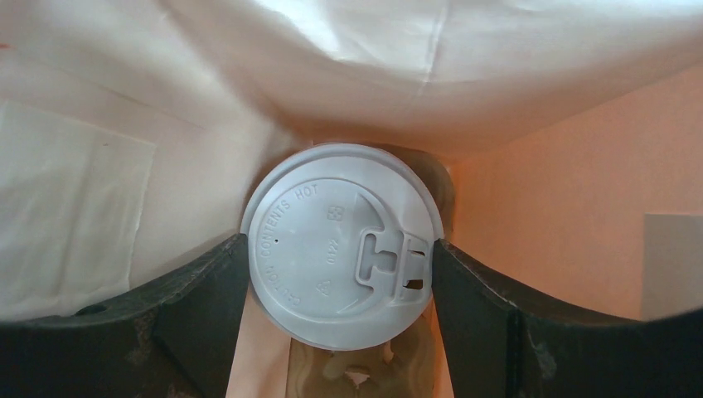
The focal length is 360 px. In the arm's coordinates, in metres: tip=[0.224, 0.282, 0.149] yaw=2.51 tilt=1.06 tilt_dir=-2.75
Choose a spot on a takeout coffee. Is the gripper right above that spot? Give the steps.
Takeout coffee: at (319, 240)
Going straight down, the gripper lands at: (339, 246)
Error right in the picture ≈ -0.010 m
Error up in the picture ≈ 0.004 m
Picture right, in the arm's axes = (cos(yaw), sin(yaw)) = (cos(2.51), sin(2.51)) = (-0.807, 0.590)
Picture up, in the arm's axes = (-sin(yaw), cos(yaw)) = (-0.590, -0.807)
Move = error right × picture right + error up × picture up = -0.010 × (-0.807, 0.590) + 0.004 × (-0.590, -0.807) = (0.006, -0.009) m
New position = tip + move = (0.224, 0.282) + (0.006, -0.009) = (0.230, 0.273) m
Distance to move = √(0.006² + (-0.009)²) = 0.011 m
Lined up (within 0.02 m)? 0.011 < 0.02, so yes
